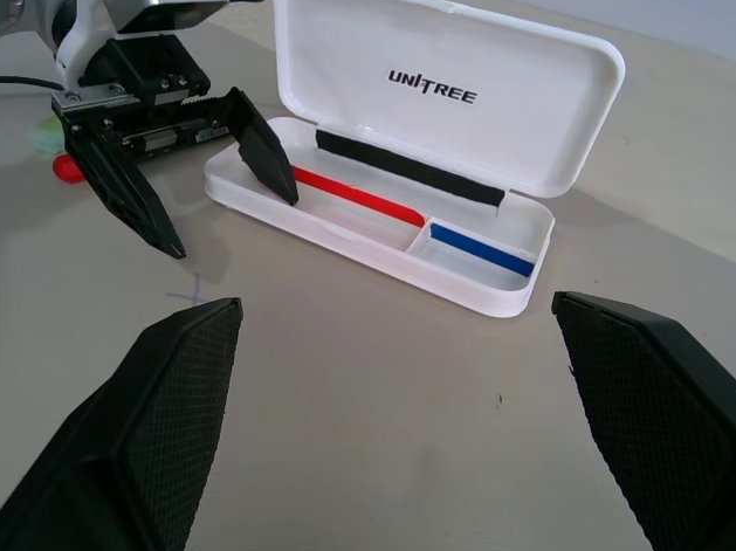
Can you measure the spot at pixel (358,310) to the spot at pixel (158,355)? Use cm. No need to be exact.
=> 16
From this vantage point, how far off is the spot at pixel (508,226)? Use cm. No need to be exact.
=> 28
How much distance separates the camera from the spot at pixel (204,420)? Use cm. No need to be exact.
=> 8
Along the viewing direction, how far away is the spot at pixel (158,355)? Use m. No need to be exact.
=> 0.07
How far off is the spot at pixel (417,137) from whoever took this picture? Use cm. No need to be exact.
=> 30
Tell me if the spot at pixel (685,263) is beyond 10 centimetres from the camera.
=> Yes
